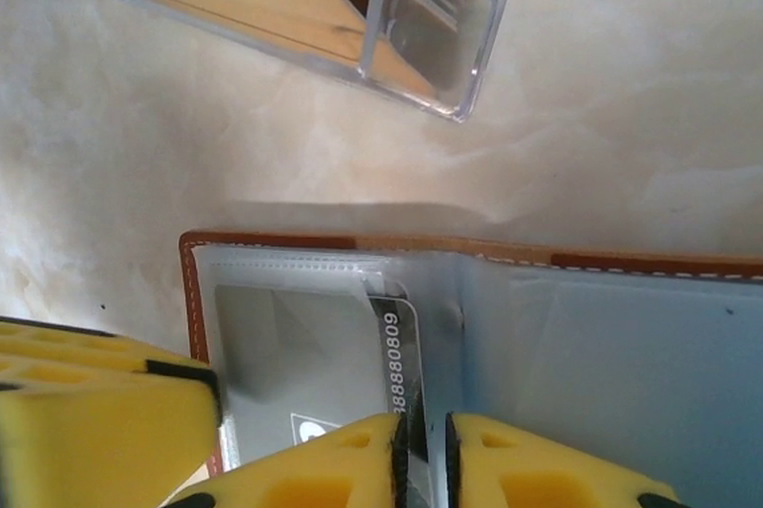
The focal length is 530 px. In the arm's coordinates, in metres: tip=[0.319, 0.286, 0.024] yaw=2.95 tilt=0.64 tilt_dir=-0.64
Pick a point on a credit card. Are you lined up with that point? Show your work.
Credit card: at (392, 362)
Going straight down, the gripper lands at: (429, 437)
Gap right in the image: about -0.009 m
Gap up in the image: about 0.013 m
Image right, in the arm's axes = (cos(yaw), sin(yaw)) = (cos(2.95), sin(2.95)) = (-0.982, 0.190)
Image up, in the arm's axes = (-sin(yaw), cos(yaw)) = (-0.190, -0.982)
Move = gap right * image right + gap up * image up = -0.009 * (-0.982, 0.190) + 0.013 * (-0.190, -0.982) = (0.006, -0.014) m
Goal = tip + move = (0.319, 0.286) + (0.006, -0.014) = (0.325, 0.272) m
Length of the move = sqrt(0.006^2 + (-0.014)^2) = 0.015 m
Lined up (within 0.02 m)? 0.015 < 0.02, so yes
